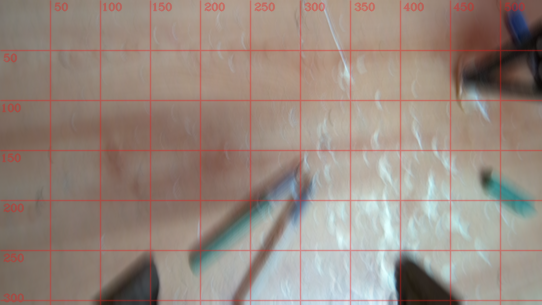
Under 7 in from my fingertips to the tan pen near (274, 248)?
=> Yes
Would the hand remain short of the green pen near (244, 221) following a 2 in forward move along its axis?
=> Yes
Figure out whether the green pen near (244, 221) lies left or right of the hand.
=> Left
